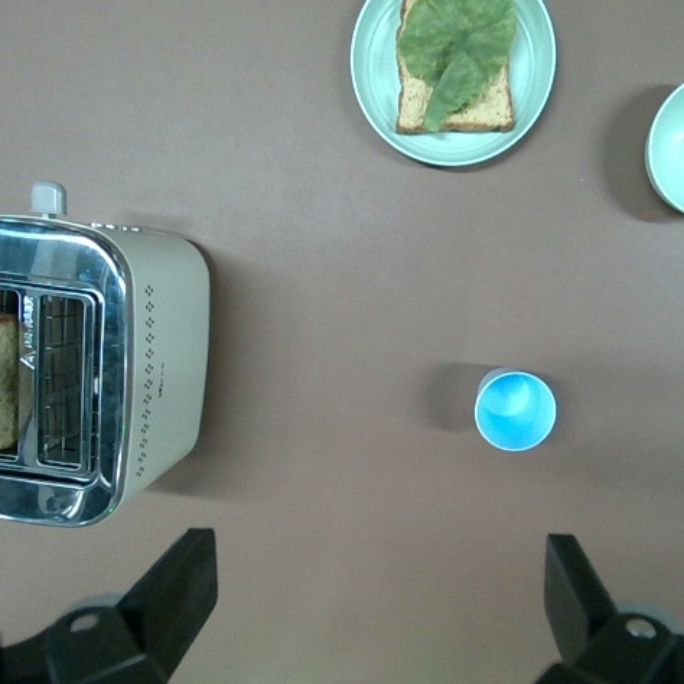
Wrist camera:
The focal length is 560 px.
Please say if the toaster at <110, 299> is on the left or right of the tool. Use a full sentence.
Relative to the gripper, the toaster at <110, 299> is on the left.

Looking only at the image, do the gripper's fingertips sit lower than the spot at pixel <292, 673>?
No.

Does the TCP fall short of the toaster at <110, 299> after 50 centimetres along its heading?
No

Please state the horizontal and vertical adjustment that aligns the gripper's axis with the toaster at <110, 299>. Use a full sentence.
It's 22.8 centimetres left and 8.0 centimetres up in the gripper's frame.

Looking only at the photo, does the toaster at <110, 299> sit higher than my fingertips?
Yes.

